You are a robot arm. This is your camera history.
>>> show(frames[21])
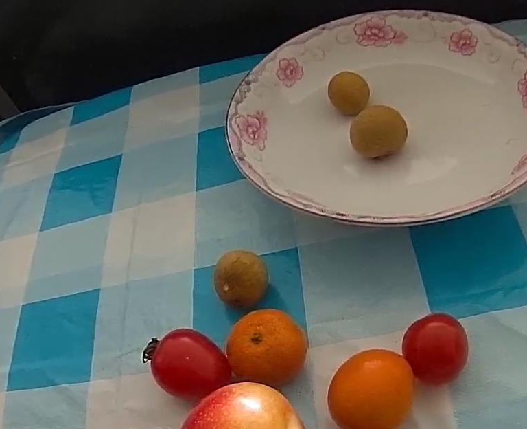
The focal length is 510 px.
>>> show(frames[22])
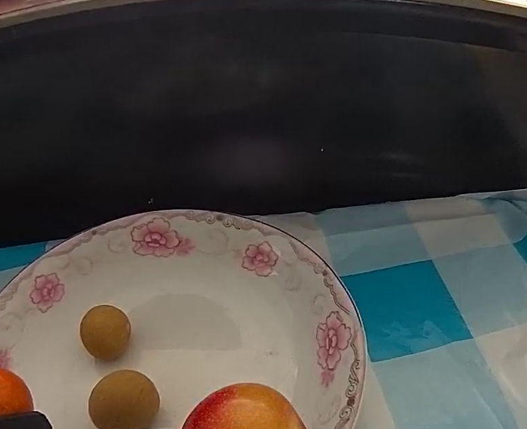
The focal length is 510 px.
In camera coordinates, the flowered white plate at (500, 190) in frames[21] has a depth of 205 mm.
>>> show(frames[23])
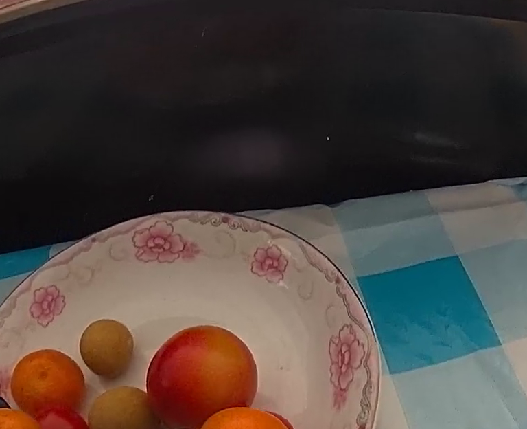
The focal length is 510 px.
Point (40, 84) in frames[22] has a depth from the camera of 259 mm.
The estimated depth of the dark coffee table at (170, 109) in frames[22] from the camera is 275 mm.
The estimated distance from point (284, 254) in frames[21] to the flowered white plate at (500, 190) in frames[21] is 111 mm.
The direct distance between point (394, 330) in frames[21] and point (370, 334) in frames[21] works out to 11 mm.
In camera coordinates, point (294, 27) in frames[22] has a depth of 248 mm.
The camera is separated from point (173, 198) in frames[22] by 309 mm.
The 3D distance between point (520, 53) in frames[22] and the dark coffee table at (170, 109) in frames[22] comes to 196 mm.
